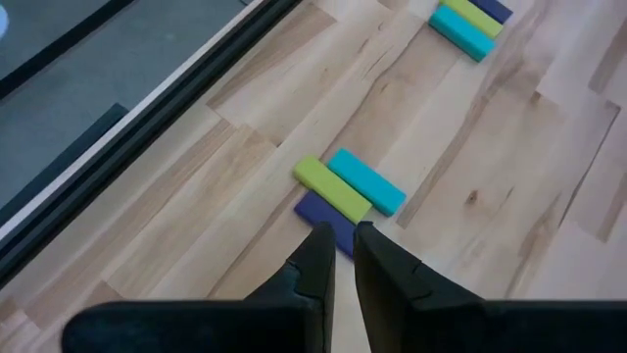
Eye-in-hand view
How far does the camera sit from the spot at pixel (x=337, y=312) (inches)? It's about 10.7in away.
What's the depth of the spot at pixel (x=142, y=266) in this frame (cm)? 27.4cm, roughly.
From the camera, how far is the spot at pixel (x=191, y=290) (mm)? It's about 271mm away.
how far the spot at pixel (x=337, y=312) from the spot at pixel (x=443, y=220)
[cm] About 13.1cm.
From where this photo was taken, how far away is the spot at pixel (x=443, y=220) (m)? That's 0.302m.
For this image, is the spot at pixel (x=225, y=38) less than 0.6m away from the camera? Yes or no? Yes.
